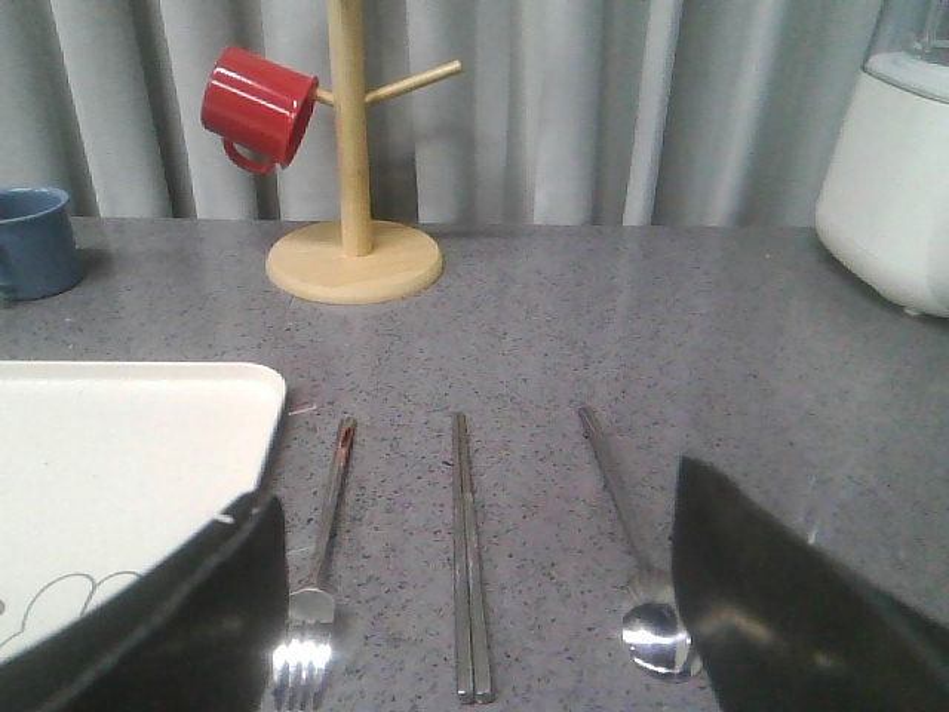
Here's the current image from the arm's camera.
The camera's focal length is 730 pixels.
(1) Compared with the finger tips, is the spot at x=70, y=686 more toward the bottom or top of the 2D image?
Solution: The spot at x=70, y=686 is nearer the bottom of the 2D image than the finger tips.
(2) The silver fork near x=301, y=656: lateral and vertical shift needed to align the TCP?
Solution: The end effector points straight at the silver fork near x=301, y=656 after shifting 0.075 metres left and 0.162 metres down.
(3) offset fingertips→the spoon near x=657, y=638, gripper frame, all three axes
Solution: Expressed in the hand's own frame, the displacement to the spoon near x=657, y=638 is 0.078 metres right, 0.164 metres down and 0.158 metres forward.
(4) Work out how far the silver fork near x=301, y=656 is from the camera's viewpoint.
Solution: Seen from the camera, the silver fork near x=301, y=656 lies at a depth of 0.308 metres.
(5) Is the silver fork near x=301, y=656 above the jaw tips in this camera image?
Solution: No.
